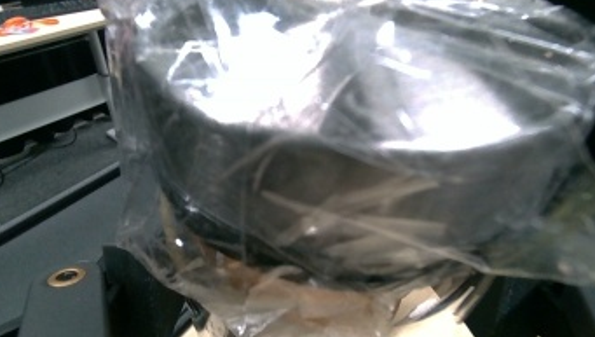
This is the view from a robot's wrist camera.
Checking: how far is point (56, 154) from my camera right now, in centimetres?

The depth is 194.1 cm.

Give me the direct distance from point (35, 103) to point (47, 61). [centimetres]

Just about 19.8 cm.

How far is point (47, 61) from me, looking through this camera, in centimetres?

Point (47, 61) sits about 166.0 cm away.

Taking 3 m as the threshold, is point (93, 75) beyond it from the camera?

no

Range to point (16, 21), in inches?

50.0 in, roughly.

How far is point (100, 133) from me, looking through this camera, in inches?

Estimated at 83.9 in.

